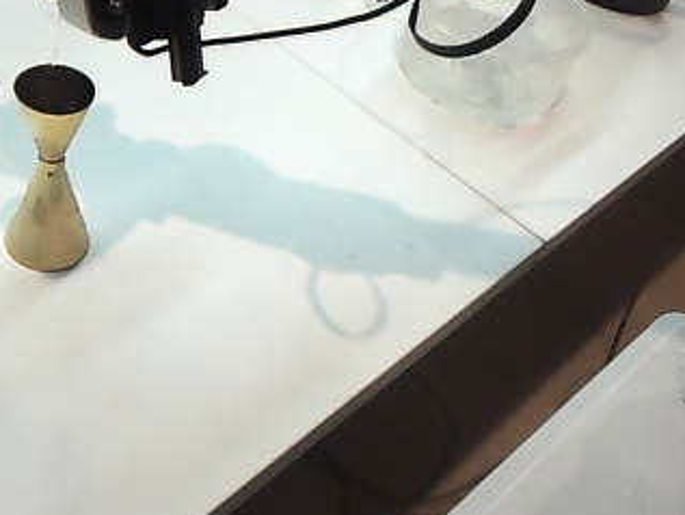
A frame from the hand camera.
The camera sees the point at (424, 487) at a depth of 56.1 inches.
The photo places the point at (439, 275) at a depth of 26.7 inches.
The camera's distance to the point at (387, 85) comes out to 32.2 inches.
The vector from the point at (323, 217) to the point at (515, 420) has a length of 37.4 inches.
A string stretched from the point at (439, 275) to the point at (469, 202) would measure 3.4 inches.
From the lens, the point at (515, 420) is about 61.1 inches away.
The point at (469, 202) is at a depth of 29.1 inches.
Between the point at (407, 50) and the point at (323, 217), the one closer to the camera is the point at (323, 217).
